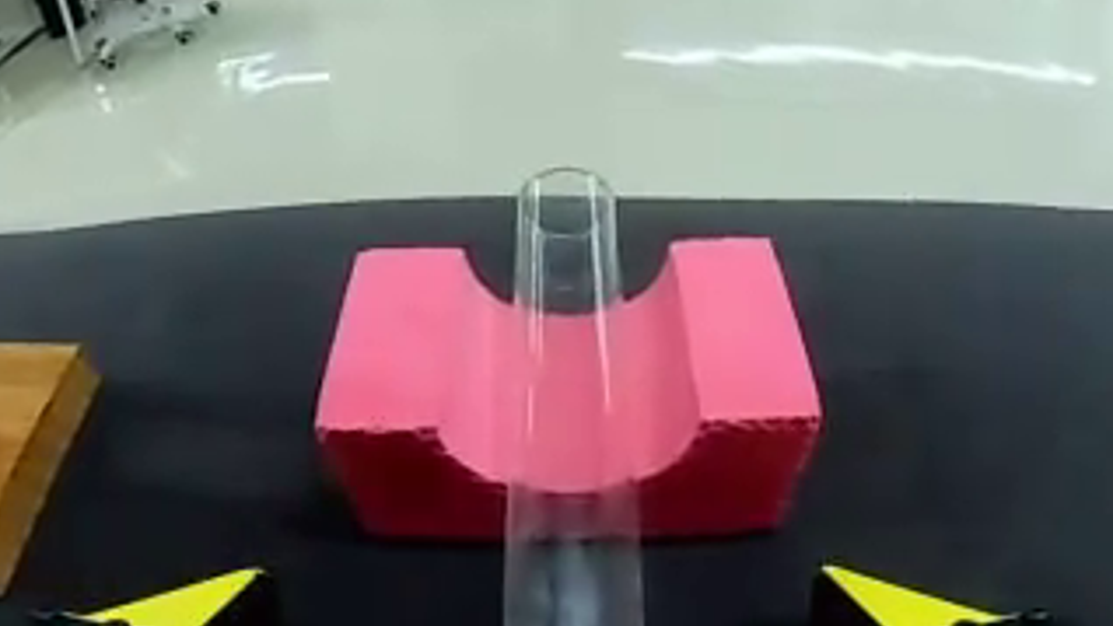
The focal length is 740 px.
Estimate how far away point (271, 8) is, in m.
2.644
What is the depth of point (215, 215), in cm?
21.8
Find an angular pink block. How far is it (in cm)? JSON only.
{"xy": [456, 396], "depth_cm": 11.9}
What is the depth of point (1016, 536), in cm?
12.7
